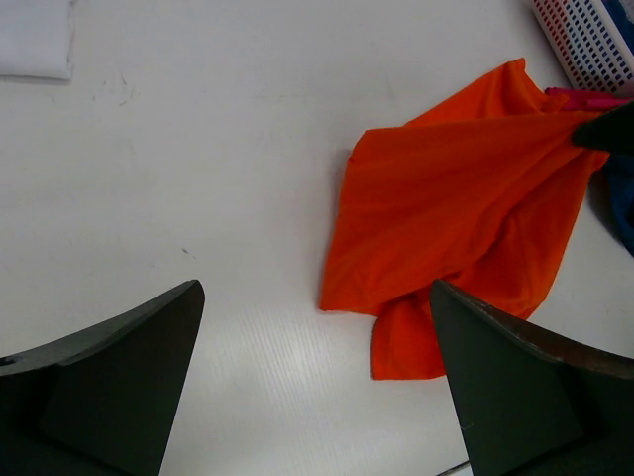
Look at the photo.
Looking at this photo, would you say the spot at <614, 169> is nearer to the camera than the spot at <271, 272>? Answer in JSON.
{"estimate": false}

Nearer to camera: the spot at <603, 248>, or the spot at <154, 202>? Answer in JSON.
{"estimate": "spot at <154, 202>"}

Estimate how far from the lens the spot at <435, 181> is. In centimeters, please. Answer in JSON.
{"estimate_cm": 35.0}

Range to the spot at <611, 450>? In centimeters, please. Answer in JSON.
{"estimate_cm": 6.0}

